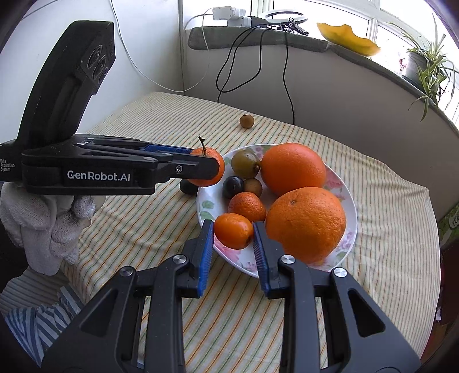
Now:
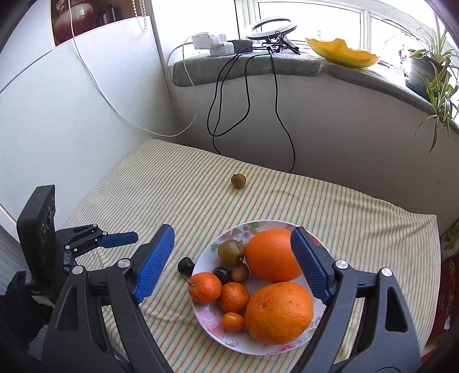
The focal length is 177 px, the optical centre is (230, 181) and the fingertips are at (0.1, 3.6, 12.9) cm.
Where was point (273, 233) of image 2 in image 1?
[294, 145]
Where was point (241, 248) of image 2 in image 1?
[257, 158]
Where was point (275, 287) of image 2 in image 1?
[301, 188]
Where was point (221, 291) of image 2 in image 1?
[234, 199]
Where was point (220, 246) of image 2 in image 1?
[234, 156]
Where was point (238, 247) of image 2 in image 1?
[255, 156]
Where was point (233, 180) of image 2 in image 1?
[242, 120]
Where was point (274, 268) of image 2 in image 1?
[295, 174]
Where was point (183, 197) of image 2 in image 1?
[189, 130]
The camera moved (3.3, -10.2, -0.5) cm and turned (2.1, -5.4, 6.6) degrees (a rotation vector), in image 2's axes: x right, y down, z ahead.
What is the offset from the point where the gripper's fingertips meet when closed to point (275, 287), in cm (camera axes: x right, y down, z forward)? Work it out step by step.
Same point in image 1: (301, 188)
Lens distortion: too large to triangulate
Estimated depth ≈ 15.0 cm
Right of the camera ≈ 4.5 cm
Down from the camera ≈ 10.5 cm
From the fingertips = (right, down, depth) - fingertips = (4.5, 10.5, 15.0) - (0.1, 3.6, 12.9) = (4.4, 6.9, 2.1) cm
Would the fingertips close on that exact spot? no
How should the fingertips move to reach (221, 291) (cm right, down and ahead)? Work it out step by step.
Same point in image 1: (234, 199)
Lens distortion: too large to triangulate
Estimated depth ≈ 16.7 cm
Right of the camera ≈ -1.0 cm
Down from the camera ≈ 12.0 cm
From the fingertips = (right, down, depth) - fingertips = (-1.0, 12.0, 16.7) - (0.1, 3.6, 12.9) = (-1.1, 8.4, 3.8) cm
Would the fingertips close on that exact spot? no
